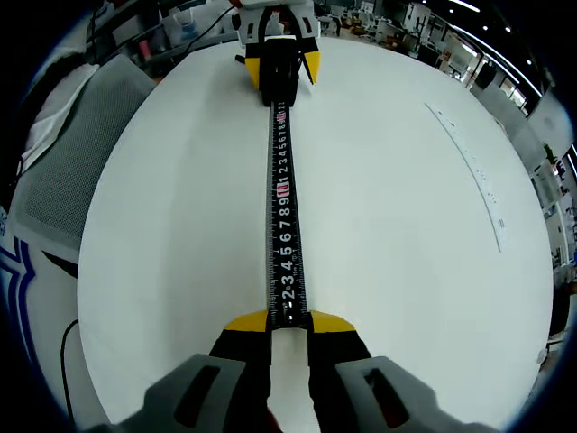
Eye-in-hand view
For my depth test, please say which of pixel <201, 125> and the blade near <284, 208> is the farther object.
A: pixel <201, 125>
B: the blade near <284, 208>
A
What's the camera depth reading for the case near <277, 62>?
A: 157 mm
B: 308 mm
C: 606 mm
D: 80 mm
A
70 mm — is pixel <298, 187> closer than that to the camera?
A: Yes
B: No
B
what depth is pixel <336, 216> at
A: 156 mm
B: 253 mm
A
